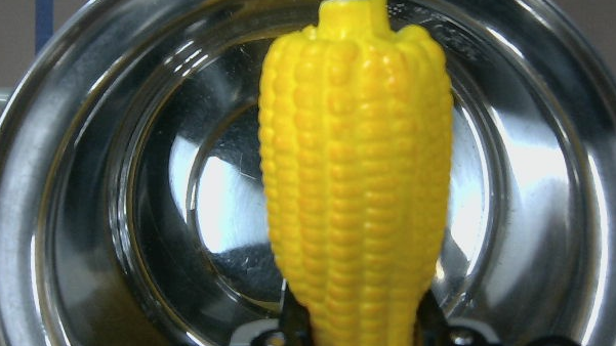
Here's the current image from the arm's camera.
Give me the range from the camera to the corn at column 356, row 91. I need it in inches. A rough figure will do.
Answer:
5
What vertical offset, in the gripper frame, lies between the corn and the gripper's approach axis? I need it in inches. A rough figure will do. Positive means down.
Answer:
-3
